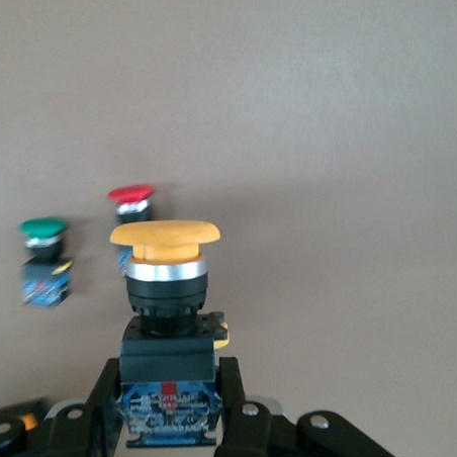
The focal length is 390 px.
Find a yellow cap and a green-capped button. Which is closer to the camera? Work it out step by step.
Yellow cap: at (158, 241), depth ≈ 14.0 cm
Green-capped button: at (46, 227), depth ≈ 35.2 cm
Comparison: 14.0 < 35.2
Answer: yellow cap
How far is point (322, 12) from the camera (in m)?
0.300
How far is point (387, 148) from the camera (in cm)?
31.7
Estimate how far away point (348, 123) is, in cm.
31.6
